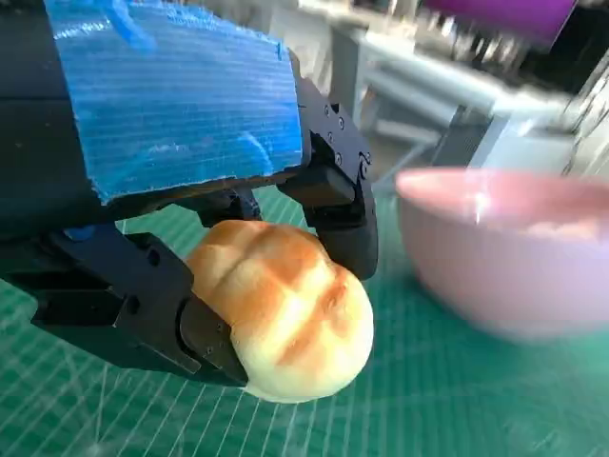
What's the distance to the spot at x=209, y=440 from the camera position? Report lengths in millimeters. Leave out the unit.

168

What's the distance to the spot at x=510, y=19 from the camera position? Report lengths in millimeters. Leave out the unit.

1404

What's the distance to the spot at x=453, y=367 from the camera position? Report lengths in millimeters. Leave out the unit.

247

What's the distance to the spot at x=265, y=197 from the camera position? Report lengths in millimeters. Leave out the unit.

364

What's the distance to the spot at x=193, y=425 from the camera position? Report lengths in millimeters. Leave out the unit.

171

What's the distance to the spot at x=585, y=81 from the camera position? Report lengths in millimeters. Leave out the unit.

1528

